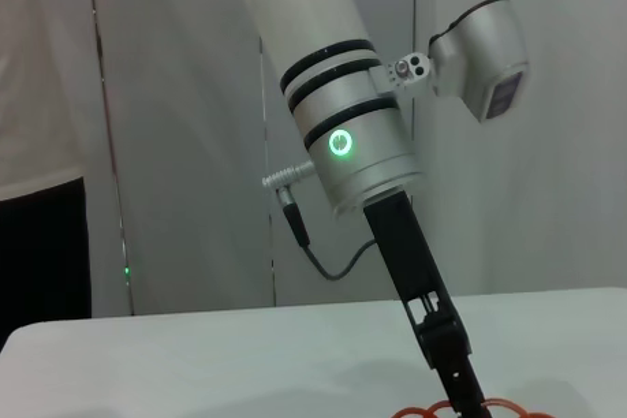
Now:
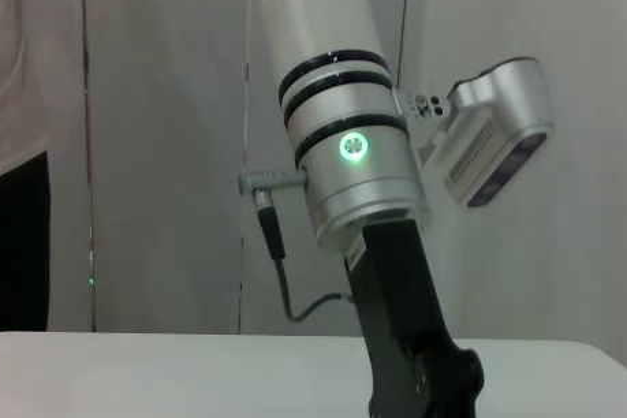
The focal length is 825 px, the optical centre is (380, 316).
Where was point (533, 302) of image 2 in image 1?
[569, 252]
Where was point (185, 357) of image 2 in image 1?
[220, 331]
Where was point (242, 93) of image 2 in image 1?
[257, 69]
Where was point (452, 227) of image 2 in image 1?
[481, 184]
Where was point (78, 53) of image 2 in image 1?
[92, 44]
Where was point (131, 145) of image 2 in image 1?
[153, 132]
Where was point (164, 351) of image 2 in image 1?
[200, 328]
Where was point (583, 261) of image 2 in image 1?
[618, 204]
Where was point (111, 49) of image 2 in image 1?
[124, 37]
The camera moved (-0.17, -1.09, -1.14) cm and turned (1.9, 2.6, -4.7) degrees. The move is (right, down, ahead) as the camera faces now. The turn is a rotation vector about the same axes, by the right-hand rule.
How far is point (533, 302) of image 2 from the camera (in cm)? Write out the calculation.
Match in image 1: (569, 252)
Lens distortion: small
Without the rotation = (569, 252) rotated by (-1.9, -2.6, 4.7) degrees = (533, 294)
Parallax in y = 294 − 302 = -8 px, too small to triangulate
Depth by eye ≈ 116.0 cm
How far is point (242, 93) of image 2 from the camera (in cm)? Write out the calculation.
Match in image 1: (257, 69)
Lens distortion: small
Without the rotation = (257, 69) rotated by (-1.9, -2.6, 4.7) degrees = (239, 86)
Parallax in y = 86 − 93 = -7 px, too small to triangulate
Depth by eye ≈ 177.7 cm
